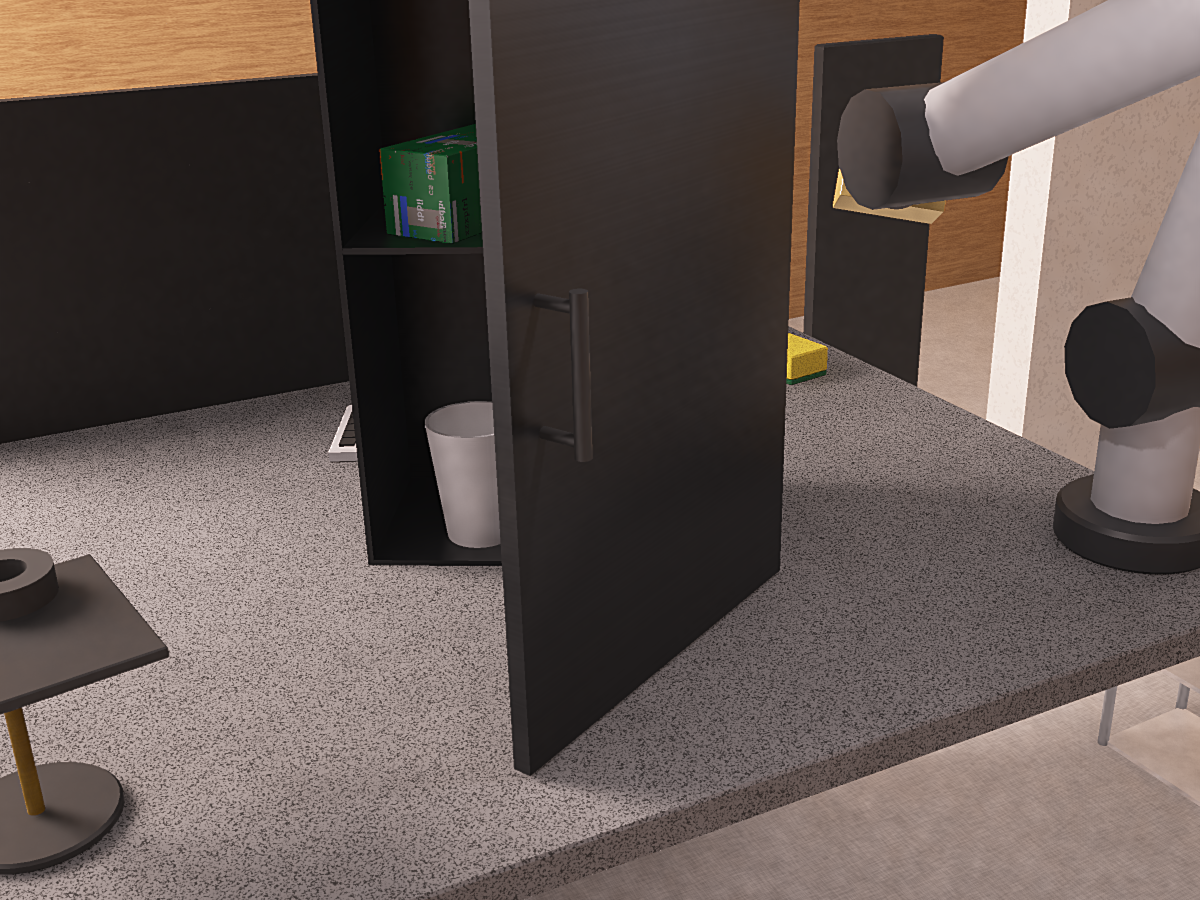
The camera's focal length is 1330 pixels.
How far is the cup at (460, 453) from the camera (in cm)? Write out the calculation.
Actual size: about 12.9 cm
Edge pixels: (458, 403), (466, 546)
Apparent size = sqrt((466 - 458)^2 + (546 - 403)^2) = 143 px
Depth = focal length * actual size / apparent size = 1330 * 12.9 / 143 = 120.0 cm
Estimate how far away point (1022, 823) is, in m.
2.035
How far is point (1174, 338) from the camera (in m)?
1.048
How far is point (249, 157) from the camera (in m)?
1.449
